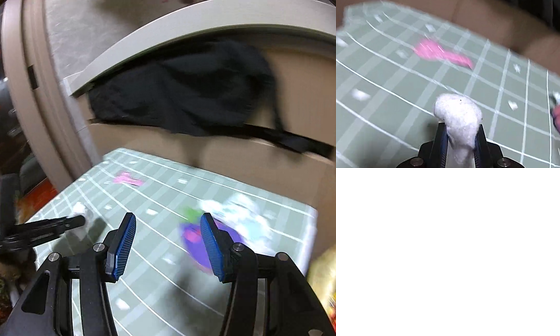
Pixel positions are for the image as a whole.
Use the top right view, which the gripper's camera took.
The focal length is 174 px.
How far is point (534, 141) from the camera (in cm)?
21.6
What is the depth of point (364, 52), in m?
0.231
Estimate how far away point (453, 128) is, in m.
0.108
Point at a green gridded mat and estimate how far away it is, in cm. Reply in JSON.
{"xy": [345, 107], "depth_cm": 16.5}
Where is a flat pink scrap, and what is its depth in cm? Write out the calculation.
Pixel: (443, 56)
Opposite edges: (417, 44), (473, 68)
Size in pixels = sqrt((473 - 417)^2 + (68 - 44)^2) = 61 px
Physical size: about 10.2 cm
Distance = focal length * physical size / size in pixels = 174 * 10.2 / 61 = 29.1 cm
